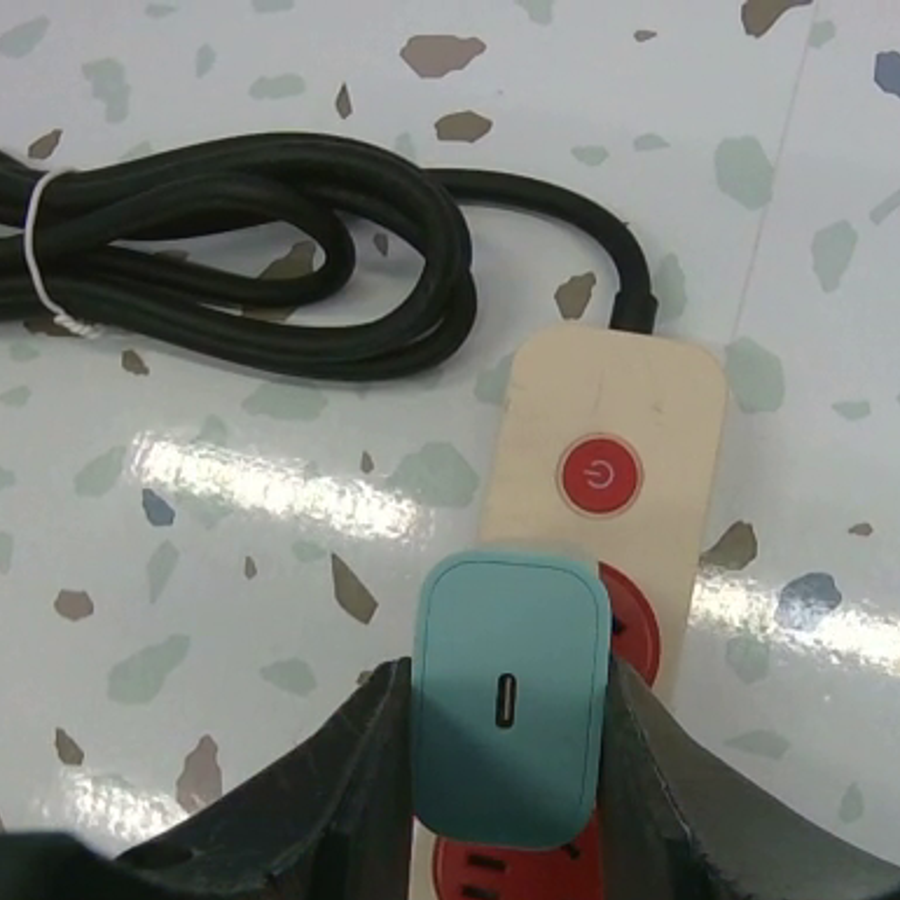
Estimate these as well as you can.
How long is the teal plug at 513,625 physically (cm)? Tell me briefly.
Answer: 4 centimeters end to end.
Quick check: width of the teal plug at 513,625 (cm)? Tell me briefly.
Answer: Around 3 centimeters, I'd say.
Quick one: the beige power strip at 606,450 or the teal plug at 513,625, which is farther out from the camera? Tell me briefly.
Answer: I think the beige power strip.
